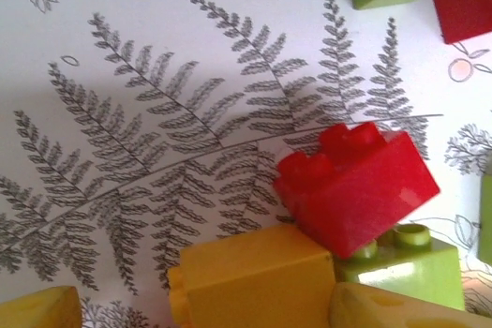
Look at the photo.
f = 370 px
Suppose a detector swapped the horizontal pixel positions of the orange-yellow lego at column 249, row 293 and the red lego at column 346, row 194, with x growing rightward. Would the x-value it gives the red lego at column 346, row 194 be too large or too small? too small
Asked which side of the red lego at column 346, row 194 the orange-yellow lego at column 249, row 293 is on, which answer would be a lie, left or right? right
